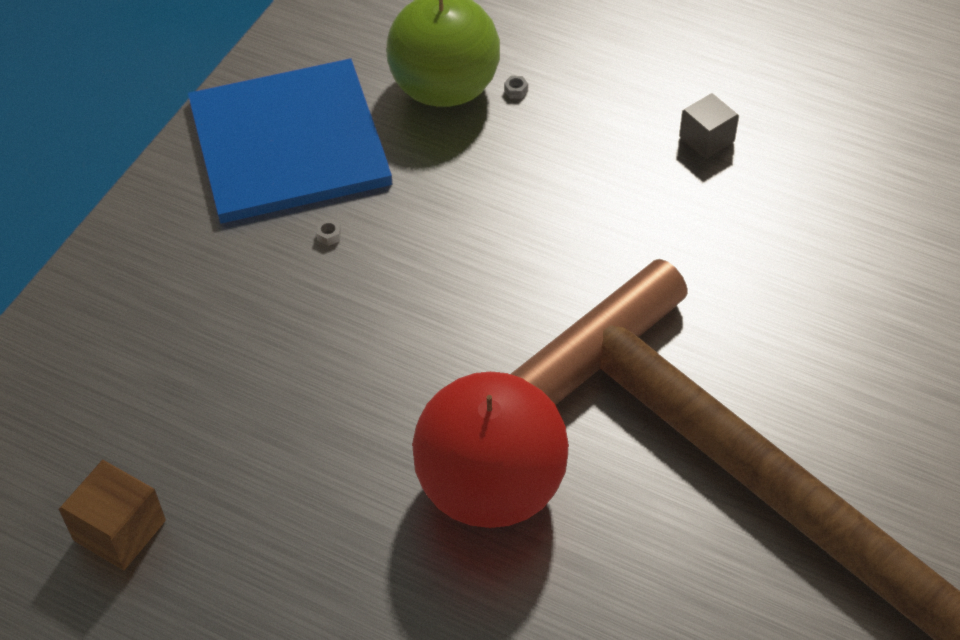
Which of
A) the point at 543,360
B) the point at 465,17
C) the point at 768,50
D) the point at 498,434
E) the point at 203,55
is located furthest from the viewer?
the point at 203,55

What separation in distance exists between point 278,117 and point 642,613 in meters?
0.376

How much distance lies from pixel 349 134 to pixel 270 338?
0.483ft

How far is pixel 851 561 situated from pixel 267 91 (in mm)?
444

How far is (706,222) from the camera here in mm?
870

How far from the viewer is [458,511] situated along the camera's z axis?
0.720m

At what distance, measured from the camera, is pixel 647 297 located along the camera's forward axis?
0.807 m

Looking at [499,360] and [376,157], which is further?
[376,157]

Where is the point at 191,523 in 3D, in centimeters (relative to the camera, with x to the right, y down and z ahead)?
(-14.2, 10.0, 75.8)

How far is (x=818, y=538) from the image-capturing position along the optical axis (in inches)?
28.76

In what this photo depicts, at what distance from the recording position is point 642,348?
78.7cm

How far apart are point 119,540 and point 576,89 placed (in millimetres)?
395

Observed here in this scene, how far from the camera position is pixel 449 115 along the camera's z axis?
3.032 feet

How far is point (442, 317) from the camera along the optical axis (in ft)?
2.731

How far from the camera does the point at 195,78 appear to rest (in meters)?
2.000

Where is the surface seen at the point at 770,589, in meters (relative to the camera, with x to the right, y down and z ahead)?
(0.138, 0.128, 0.731)

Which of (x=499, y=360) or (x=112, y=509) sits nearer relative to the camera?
(x=112, y=509)
